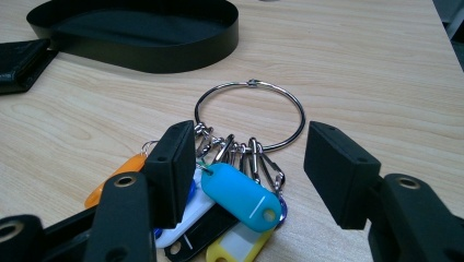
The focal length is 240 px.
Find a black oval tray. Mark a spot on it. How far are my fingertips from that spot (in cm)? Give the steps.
Where the fingertips would meet: pixel (250, 144), depth ~ 11.2 cm
Black oval tray: pixel (164, 51), depth ~ 22.9 cm
Forward = object depth - fingertip depth = 22.9 - 11.2 = 11.7 cm
Right of the fingertips ~ -7.3 cm
Down from the fingertips ~ -8.3 cm
Distance = sqrt(forward**2 + right**2 + down**2) = sqrt(11.7**2 + (-7.3)**2 + (-8.3)**2) = 16.1 cm
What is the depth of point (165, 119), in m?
0.198
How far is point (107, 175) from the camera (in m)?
0.160
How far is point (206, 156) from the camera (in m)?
0.166
